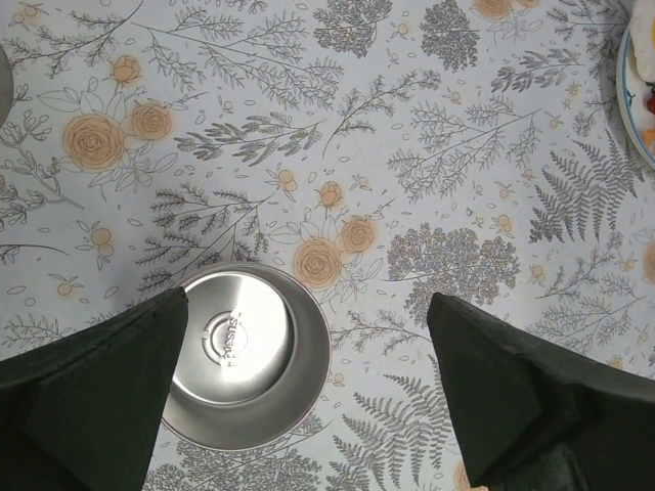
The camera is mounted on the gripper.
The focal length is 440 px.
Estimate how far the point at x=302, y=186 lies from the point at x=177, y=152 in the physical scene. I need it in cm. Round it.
10
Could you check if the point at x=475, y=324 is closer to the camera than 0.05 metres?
No
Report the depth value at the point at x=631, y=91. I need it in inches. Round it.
17
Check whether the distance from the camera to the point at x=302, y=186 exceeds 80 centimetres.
No
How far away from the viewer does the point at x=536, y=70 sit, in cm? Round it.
41
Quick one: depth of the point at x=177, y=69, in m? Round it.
0.32
